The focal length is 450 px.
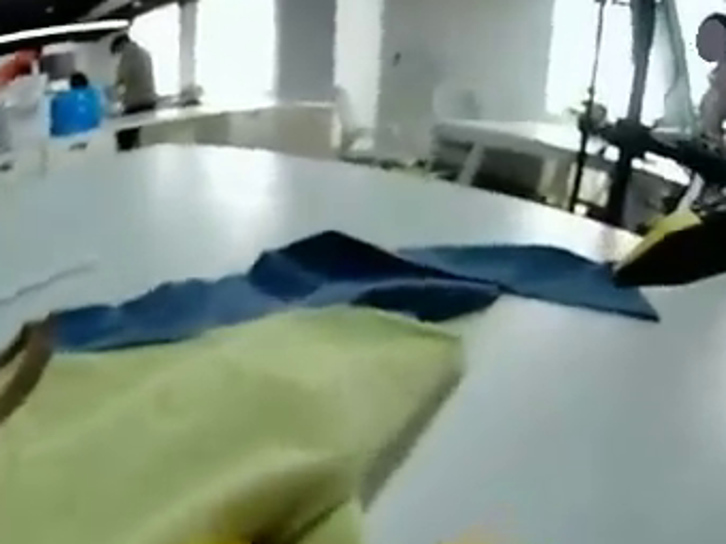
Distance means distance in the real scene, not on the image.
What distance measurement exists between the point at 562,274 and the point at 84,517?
32.2 centimetres

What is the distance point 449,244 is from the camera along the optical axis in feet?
1.181

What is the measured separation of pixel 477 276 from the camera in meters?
0.291

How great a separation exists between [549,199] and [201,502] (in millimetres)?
2712

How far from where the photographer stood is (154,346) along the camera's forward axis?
0.195 m

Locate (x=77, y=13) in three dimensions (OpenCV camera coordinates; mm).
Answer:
(-3872, -3940, 4750)

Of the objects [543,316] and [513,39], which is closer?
[543,316]

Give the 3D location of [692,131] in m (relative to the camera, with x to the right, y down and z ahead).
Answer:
(0.479, -0.233, 0.515)

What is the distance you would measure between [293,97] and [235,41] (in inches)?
58.25

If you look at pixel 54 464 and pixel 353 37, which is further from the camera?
pixel 353 37

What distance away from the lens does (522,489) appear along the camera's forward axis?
0.442 ft

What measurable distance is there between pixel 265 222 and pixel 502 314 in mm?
225

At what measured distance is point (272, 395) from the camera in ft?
0.486

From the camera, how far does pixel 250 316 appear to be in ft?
0.735

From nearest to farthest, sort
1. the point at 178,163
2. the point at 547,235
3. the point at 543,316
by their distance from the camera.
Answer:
the point at 543,316 < the point at 547,235 < the point at 178,163

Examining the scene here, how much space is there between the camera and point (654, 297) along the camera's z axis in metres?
0.304

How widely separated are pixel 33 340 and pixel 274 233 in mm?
210

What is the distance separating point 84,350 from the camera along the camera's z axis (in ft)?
0.624

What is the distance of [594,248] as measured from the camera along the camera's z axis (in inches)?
15.57

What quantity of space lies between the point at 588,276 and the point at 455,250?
4.14 inches

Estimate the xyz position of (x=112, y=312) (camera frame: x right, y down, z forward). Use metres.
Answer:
(-0.140, 0.018, 0.226)

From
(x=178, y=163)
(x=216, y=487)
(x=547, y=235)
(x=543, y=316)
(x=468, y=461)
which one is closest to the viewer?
(x=216, y=487)

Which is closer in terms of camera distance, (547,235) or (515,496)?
(515,496)
